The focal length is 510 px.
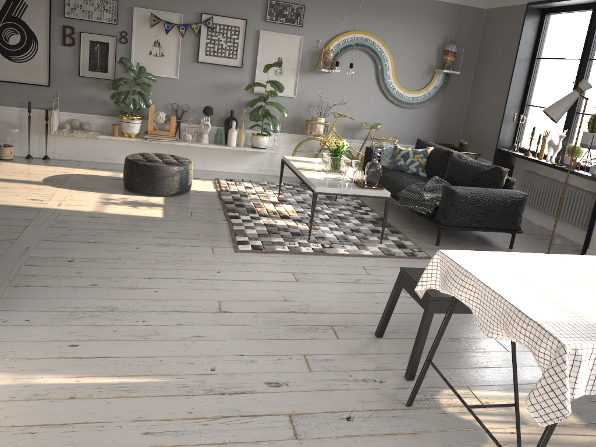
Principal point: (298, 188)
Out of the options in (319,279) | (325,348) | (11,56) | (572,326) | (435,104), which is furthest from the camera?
(435,104)

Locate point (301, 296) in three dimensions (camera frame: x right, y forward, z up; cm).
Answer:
(3, 349, -73)

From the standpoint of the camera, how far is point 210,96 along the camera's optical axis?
6730 mm

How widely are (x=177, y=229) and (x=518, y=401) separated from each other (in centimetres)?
311

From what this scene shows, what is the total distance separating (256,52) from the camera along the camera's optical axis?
6.72 metres

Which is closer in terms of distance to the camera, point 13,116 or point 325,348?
point 325,348

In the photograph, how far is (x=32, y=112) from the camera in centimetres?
628

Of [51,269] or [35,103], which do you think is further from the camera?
[35,103]

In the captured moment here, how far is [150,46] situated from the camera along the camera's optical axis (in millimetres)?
6388

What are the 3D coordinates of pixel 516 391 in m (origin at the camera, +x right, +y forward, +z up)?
(0.90, 2.13, -0.84)

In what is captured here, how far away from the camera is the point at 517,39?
6.58m

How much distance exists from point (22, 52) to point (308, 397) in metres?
5.57

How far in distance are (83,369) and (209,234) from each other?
2.11m

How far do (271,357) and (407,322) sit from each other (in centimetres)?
103

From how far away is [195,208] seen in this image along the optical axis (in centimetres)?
515

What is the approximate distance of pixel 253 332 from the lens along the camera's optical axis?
2946mm

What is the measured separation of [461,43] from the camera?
733cm

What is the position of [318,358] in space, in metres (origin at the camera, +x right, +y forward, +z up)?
(0.11, 2.77, -0.92)

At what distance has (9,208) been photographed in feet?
14.6

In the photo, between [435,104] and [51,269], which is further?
[435,104]

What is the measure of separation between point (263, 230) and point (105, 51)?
3319mm

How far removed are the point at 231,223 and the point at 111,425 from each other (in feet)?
9.10

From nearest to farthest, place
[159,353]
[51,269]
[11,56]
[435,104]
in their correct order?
[159,353], [51,269], [11,56], [435,104]
